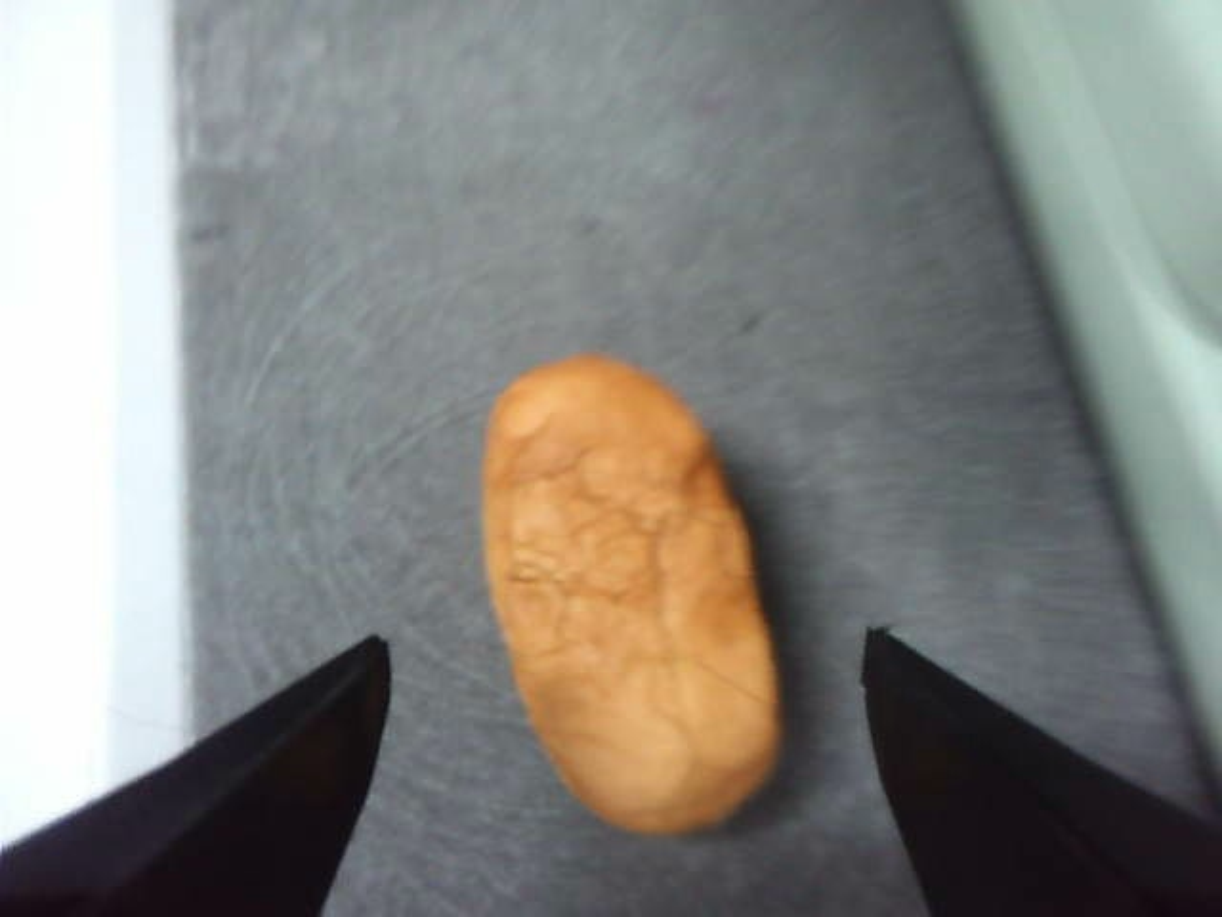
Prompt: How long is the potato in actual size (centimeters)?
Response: 9.1 centimetres.

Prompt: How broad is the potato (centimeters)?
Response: 4.8 centimetres.

